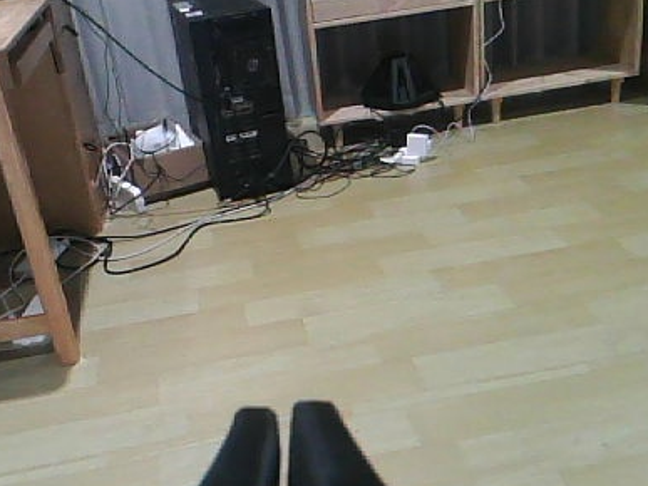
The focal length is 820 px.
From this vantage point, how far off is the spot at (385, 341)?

Roughly 1.84 meters from the viewpoint.

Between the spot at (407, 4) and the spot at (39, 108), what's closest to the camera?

The spot at (39, 108), it seems.

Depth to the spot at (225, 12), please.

I'd estimate 2.48 meters.

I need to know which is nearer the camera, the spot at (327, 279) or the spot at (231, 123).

Pretty sure it's the spot at (327, 279).

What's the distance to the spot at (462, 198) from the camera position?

Looks like 2.50 meters.

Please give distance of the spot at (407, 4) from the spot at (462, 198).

Just about 0.76 meters.

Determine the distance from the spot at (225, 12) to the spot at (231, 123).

Somewhere around 0.33 meters.

